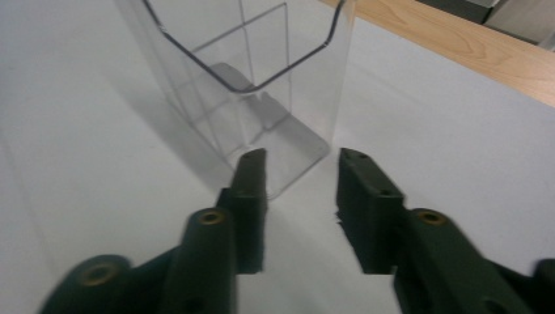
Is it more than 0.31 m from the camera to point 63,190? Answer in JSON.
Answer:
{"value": false}
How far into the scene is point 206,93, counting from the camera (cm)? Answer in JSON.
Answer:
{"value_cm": 12.3}
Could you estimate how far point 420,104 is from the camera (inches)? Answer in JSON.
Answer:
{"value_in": 8.0}
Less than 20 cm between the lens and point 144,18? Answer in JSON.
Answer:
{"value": true}
